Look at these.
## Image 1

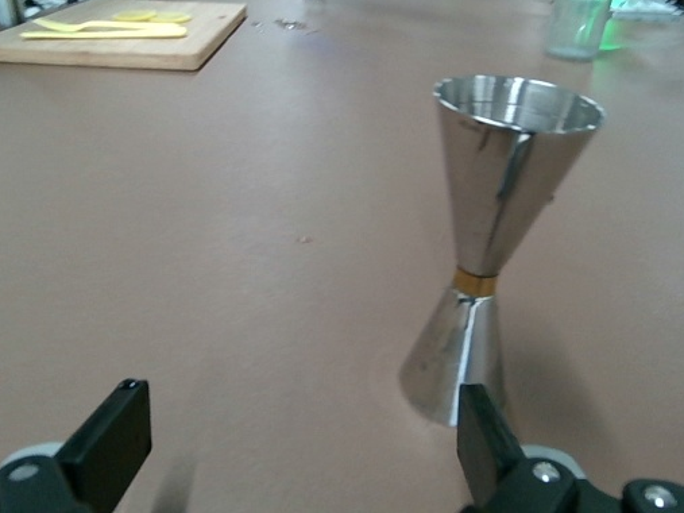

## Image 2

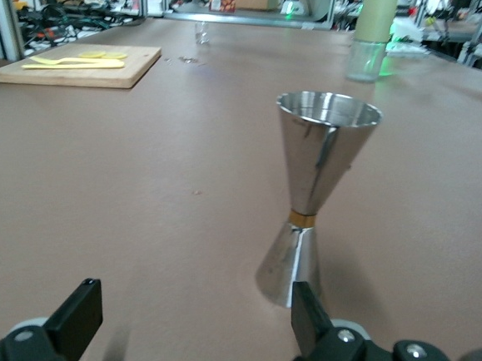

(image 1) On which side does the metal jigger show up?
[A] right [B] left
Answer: A
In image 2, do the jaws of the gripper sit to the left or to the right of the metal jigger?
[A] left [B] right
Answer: A
